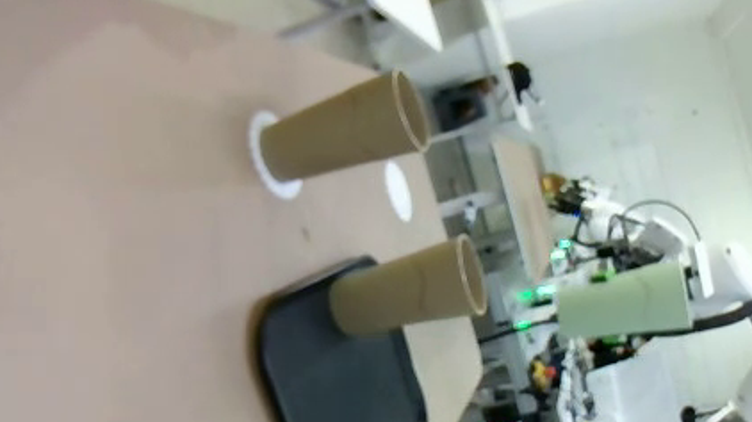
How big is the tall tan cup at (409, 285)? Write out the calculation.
Actual size ≈ 17.2 cm
Opposite edges: (329, 300), (482, 273)
Size in pixels = sqrt((482 - 329)^2 + (300 - 273)^2) = 155 px
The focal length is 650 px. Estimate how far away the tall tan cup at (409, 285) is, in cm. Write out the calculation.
Distance from the camera = focal length * actual size / size in pixels = 650 * 17.2 / 155 = 72.1 cm
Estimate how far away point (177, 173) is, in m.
0.491
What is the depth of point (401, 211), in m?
1.025
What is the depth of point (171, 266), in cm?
46.2
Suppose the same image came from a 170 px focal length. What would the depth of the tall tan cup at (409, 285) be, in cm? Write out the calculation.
Distance from the camera = focal length * actual size / size in pixels = 170 * 17.2 / 155 = 18.9 cm
